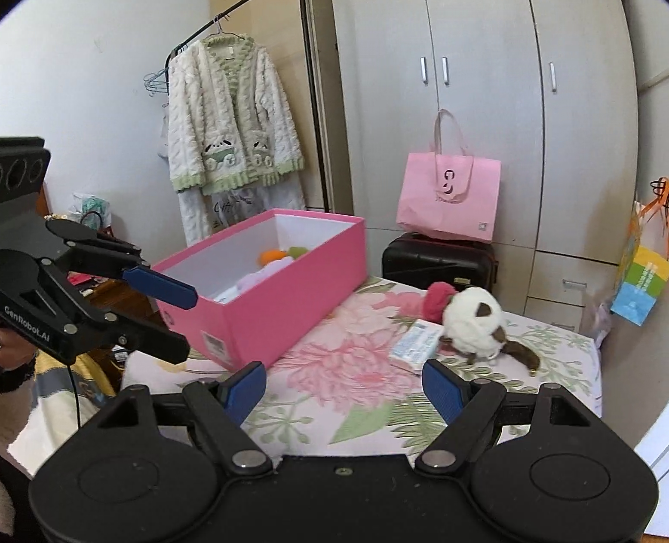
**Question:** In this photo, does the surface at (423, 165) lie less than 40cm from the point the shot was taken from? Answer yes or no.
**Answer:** no

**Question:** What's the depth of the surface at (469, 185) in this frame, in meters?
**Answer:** 0.884m

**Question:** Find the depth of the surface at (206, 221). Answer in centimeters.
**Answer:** 117.6cm

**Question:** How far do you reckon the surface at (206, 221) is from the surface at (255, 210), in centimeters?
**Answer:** 47.3cm

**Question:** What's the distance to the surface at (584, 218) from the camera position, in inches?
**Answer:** 31.7in

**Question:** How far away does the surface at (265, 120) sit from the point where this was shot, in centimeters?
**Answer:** 119.6cm

